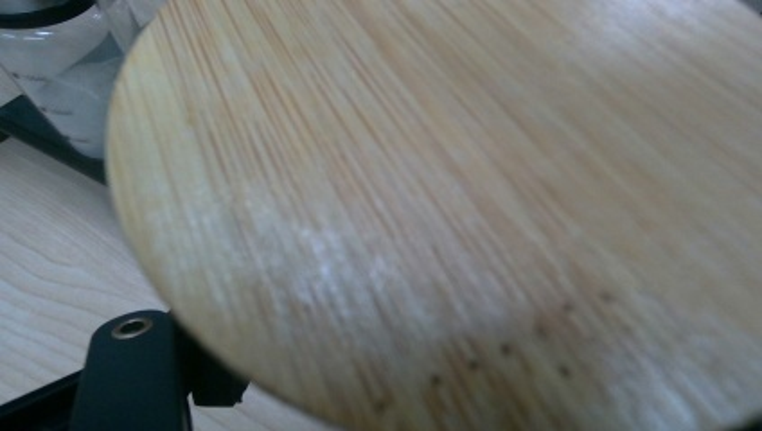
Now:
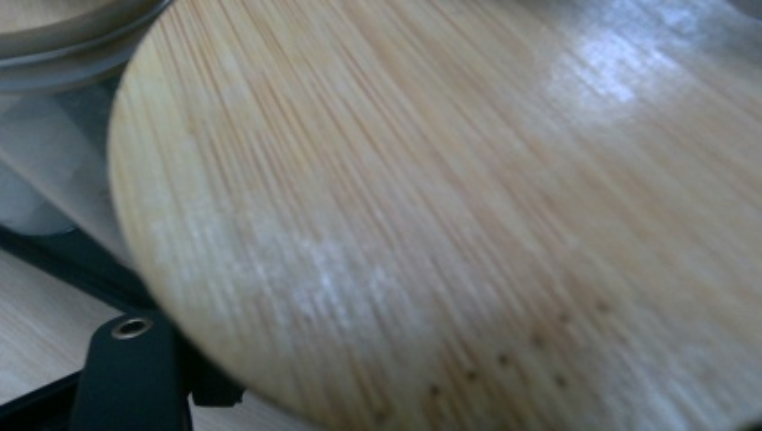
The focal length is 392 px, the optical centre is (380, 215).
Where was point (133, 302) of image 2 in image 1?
hidden
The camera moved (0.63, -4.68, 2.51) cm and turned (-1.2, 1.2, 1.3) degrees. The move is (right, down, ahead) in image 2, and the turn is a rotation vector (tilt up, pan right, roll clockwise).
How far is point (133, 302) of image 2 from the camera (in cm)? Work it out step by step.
In image 1: hidden, so can't triangulate
Estimated depth ≈ 19.7 cm
